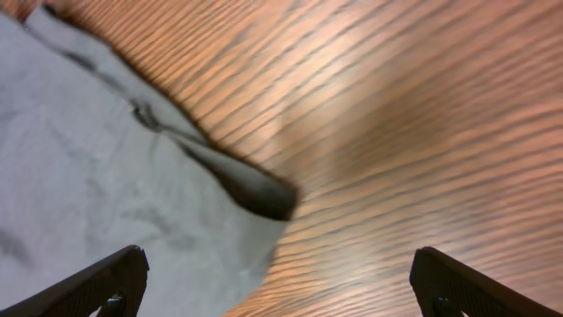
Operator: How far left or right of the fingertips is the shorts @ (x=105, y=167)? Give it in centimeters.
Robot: 14.9 centimeters left
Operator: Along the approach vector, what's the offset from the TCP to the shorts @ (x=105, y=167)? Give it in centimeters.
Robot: 14.3 centimeters
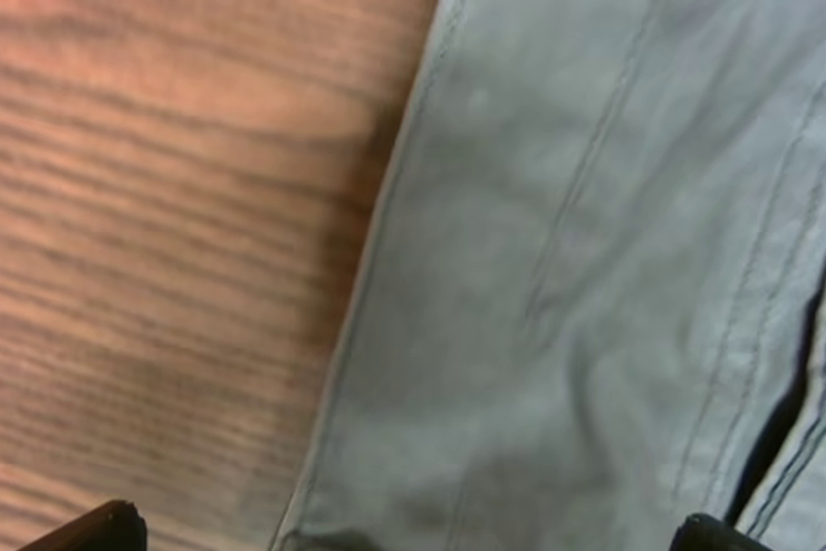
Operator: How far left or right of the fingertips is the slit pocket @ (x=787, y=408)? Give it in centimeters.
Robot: 10.2 centimeters right
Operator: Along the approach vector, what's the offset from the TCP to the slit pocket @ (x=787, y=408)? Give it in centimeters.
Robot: 6.1 centimeters
